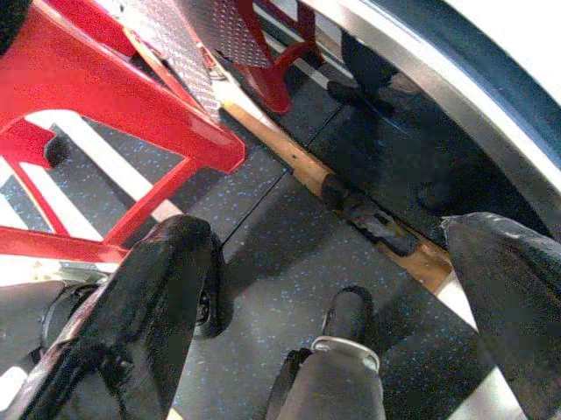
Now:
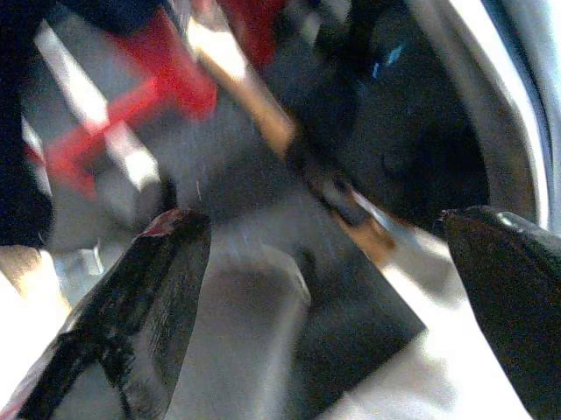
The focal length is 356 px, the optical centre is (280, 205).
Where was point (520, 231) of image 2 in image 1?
on the gripper
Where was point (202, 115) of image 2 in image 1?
[234, 173]
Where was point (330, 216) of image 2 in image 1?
[378, 250]
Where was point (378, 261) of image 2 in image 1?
[433, 287]
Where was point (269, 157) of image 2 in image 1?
[307, 201]
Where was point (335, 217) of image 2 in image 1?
[383, 250]
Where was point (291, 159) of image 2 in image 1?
[329, 202]
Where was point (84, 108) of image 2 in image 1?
[126, 186]
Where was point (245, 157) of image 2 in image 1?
[283, 207]
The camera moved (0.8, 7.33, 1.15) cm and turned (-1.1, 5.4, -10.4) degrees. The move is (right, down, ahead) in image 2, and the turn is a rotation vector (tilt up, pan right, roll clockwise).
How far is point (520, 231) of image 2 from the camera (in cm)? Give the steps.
In image 1: it moves with the camera, so can't triangulate
Depth: about 7.4 cm
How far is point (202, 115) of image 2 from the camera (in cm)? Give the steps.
In image 1: (234, 173)
Lens distortion: small
Corrected for the turn = (234, 173) rotated by (1.1, -5.4, 10.4) degrees = (207, 155)
Shift in y = 155 - 115 = 40 px
Pixels from centre = 155 - 205 = -50 px
Depth = (focal length * move down - pixels from centre * move ahead) / shift = (356 * 7.33 - (-50) * 1.15) / 40 = (2609.48 - (-57.5)) / 40 = 2666.98 / 40 = 66.7 cm
